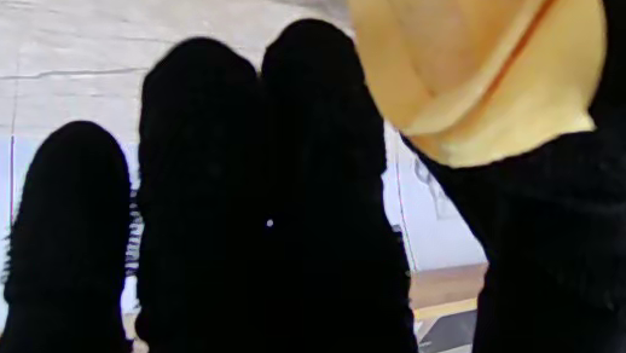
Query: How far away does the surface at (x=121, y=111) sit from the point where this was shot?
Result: Close to 33.0cm.
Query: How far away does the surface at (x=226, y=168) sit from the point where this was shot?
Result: Close to 9.5cm.
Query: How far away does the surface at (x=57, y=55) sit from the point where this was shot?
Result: Close to 23.3cm.
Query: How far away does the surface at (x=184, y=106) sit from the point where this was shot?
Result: Close to 9.6cm.
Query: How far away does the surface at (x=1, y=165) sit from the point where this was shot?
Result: Close to 40.9cm.
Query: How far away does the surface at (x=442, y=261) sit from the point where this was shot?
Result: Close to 66.2cm.
